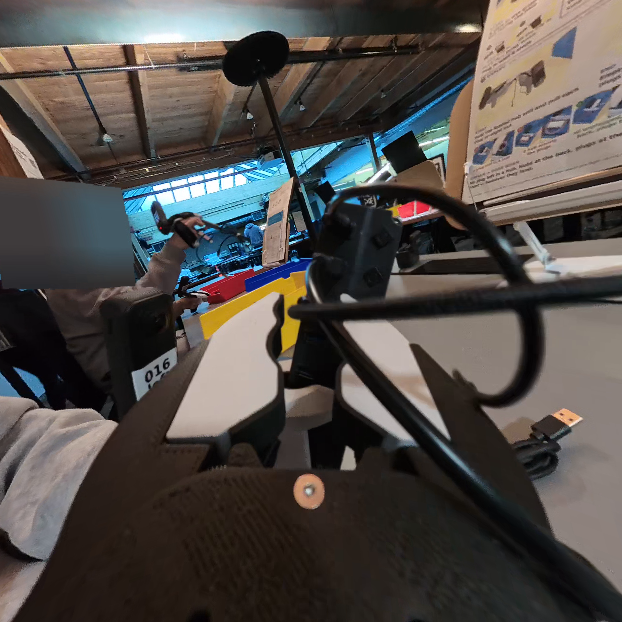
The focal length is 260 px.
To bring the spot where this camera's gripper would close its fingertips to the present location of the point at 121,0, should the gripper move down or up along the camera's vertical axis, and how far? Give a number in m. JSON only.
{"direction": "up", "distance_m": 1.921}

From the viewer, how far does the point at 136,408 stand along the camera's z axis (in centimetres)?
7.0

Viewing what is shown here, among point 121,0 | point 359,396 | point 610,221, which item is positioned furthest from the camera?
point 610,221

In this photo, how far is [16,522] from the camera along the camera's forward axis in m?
0.23

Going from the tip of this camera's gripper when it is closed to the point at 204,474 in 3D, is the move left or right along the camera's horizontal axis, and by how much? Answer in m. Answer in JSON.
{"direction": "left", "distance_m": 0.021}

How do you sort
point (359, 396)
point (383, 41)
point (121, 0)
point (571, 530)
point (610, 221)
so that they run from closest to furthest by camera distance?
point (359, 396) → point (571, 530) → point (121, 0) → point (610, 221) → point (383, 41)

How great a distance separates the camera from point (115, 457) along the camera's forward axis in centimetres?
5.9

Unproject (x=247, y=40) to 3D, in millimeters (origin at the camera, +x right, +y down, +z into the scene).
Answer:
(-332, -1414, 1366)

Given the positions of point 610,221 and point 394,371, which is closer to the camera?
point 394,371

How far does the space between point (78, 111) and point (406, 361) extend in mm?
5620

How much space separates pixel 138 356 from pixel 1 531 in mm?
233

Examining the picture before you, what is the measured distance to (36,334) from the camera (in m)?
0.90

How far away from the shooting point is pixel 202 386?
0.08 meters

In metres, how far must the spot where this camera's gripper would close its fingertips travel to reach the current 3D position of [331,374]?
0.05

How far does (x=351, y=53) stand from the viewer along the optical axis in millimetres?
3900

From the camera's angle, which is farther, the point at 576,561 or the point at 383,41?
the point at 383,41

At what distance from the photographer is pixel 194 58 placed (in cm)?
322.4

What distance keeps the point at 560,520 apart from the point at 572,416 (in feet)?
0.24

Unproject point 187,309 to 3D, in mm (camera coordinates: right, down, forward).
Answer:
(-632, -7, 1335)

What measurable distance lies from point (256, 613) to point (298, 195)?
1.85 m

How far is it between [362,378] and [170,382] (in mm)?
56

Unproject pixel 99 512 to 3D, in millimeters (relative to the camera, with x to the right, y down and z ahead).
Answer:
(-41, 39, 50)

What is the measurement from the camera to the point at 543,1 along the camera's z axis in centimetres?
34.0

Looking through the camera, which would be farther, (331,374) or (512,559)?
(331,374)

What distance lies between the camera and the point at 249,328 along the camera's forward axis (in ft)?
0.33

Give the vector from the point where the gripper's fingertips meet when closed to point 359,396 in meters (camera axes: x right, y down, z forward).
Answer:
(0.014, 0.031, -0.071)

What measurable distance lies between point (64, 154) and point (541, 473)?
6010mm
